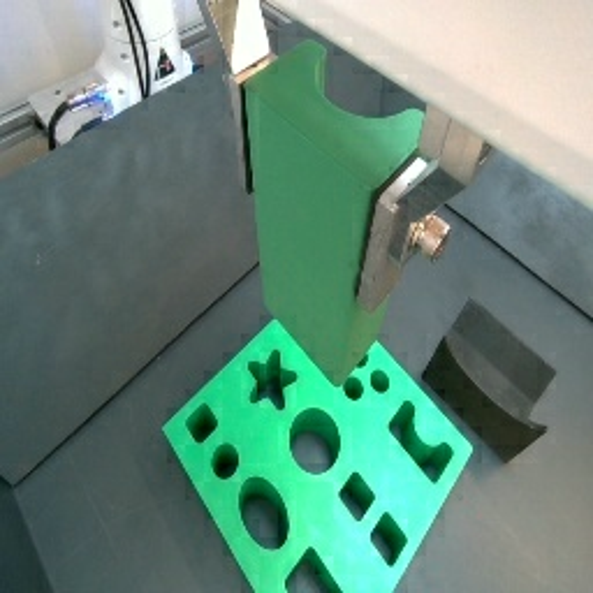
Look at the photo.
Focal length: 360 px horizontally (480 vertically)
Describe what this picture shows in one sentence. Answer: A gripper holds a tall green block with a curved notch above a bright green board with variously shaped holes, while a dark block with a curved side lies nearby on a grey surface and part of a white robot is visible in the background.
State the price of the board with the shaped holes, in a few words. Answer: Can't tell from the photo.
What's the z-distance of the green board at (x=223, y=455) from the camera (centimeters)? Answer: The distance between the camera and the green board at (x=223, y=455) comes out to 37.0 cm.
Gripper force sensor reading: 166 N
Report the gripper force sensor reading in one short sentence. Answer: The gripper force sensor reads 166 N.
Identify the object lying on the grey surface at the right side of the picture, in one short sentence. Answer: It is a dark block with a curved, scooped-out side.
